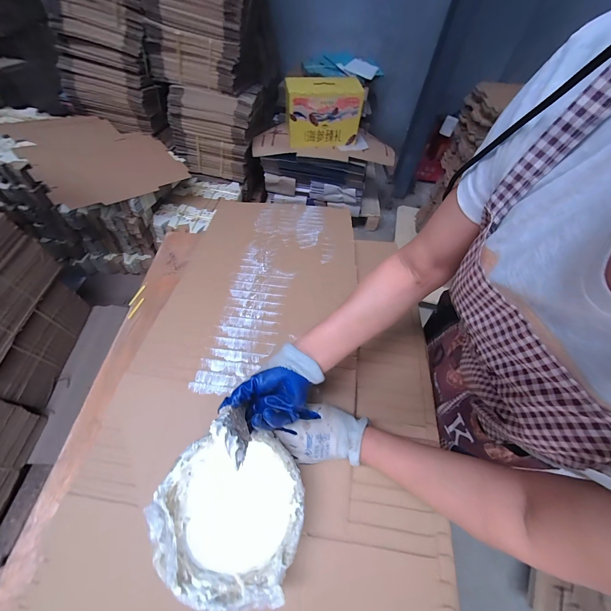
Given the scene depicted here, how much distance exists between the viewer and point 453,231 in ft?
0.982

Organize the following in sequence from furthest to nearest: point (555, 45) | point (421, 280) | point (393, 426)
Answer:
point (555, 45), point (393, 426), point (421, 280)

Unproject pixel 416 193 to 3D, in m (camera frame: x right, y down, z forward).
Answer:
(0.948, -0.960, 2.310)

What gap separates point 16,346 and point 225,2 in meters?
1.666

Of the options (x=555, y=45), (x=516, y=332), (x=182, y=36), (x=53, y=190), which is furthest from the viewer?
(x=555, y=45)

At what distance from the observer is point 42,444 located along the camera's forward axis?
42.28 inches

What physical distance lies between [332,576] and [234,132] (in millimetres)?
1820

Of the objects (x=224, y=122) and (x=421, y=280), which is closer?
(x=421, y=280)

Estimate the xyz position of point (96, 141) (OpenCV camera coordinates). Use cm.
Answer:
(-109.1, -85.7, 141.4)

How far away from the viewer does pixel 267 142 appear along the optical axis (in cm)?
163.9

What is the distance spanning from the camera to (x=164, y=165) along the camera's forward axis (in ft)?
4.784

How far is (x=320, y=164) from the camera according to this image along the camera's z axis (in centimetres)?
161.5

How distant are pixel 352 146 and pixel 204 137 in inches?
34.50

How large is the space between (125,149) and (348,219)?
1.333m

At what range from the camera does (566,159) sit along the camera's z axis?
0.191 m

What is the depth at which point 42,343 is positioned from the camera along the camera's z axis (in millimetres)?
1122

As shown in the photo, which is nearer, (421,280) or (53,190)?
(421,280)

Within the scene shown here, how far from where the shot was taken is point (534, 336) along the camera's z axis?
210 millimetres

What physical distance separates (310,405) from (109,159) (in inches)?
63.36

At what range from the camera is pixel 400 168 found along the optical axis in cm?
217.0

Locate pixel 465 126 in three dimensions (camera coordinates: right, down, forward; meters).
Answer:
(0.788, -0.880, 1.329)

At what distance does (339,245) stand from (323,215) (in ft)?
0.522

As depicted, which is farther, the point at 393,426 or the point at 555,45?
the point at 555,45
